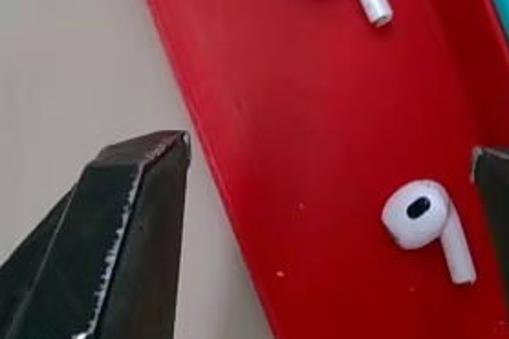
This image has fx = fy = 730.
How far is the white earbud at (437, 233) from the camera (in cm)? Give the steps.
Real size ≈ 1.5 cm
Endpoints: (408, 248), (461, 222)
Size in pixels = sqrt((461 - 408)^2 + (248 - 222)^2) = 59 px
Distance from the camera = focal length * real size / size in pixels = 730 * 1.5 / 59 = 18.6 cm
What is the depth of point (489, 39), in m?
0.17
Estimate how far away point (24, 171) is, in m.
0.18
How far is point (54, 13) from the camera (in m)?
0.18
